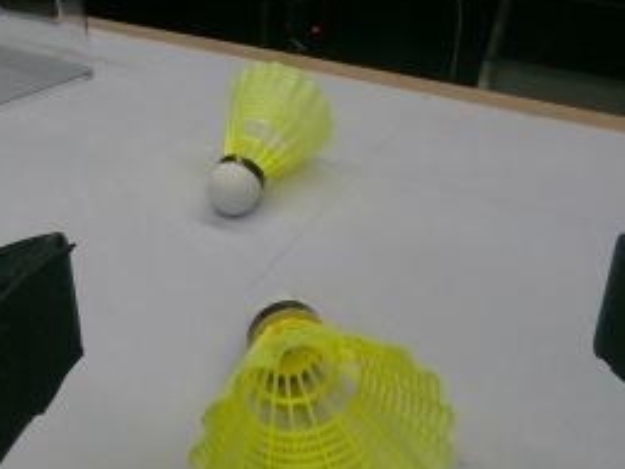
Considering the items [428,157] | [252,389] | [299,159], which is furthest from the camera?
[428,157]

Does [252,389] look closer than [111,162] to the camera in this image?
Yes

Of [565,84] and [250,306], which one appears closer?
[250,306]

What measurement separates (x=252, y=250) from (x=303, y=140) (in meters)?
0.07

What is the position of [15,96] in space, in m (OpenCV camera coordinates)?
(-0.218, -0.101, 0.379)

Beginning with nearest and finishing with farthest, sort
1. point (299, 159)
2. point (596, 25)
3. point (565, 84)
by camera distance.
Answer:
point (299, 159)
point (596, 25)
point (565, 84)

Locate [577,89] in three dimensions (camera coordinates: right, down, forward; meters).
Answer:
(0.761, -0.418, 1.553)

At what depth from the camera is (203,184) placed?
29.8cm

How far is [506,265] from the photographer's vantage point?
254 millimetres

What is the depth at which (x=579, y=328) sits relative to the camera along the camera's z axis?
0.727 ft

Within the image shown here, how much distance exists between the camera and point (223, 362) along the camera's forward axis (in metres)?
0.19

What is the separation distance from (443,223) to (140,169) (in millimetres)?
174

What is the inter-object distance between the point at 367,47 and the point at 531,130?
1407 millimetres

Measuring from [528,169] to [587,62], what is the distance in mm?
1404

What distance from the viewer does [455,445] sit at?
0.17 meters

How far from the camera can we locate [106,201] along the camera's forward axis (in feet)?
0.91

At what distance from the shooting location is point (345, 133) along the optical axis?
367 millimetres

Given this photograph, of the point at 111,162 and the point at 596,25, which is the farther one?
the point at 596,25

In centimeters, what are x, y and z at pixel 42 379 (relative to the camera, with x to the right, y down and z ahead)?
(-4.0, 2.2, 7.7)

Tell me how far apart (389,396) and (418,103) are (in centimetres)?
31.1

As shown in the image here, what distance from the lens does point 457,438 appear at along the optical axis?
0.17 metres

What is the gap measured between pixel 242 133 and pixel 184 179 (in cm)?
4.9

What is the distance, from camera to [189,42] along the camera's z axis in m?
0.54
